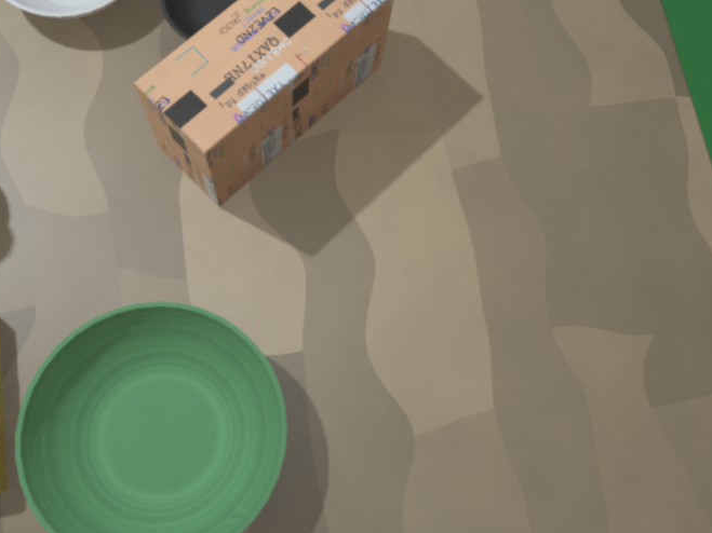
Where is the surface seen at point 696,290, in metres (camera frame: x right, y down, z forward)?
(0.237, 0.017, 0.583)

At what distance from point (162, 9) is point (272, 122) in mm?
135

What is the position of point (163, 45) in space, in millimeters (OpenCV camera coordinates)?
(-139, -160, 605)

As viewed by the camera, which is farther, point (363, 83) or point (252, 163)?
point (363, 83)

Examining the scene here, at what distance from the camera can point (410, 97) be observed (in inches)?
23.93

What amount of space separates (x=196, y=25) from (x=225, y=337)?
23.7 centimetres

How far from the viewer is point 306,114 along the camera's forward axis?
568mm

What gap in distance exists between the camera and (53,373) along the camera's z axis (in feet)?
1.668

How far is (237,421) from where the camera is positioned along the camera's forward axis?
0.531 m

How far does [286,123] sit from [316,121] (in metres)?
0.047

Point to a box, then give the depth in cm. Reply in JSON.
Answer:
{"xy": [268, 67], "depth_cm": 50.2}

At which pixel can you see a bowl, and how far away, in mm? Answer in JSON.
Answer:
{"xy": [150, 437], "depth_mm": 529}

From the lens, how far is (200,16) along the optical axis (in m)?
0.609

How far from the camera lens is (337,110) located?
60.1 centimetres

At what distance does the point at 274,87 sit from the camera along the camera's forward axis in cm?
49.8

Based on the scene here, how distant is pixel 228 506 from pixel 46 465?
11.0 cm

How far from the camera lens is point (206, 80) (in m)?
0.497
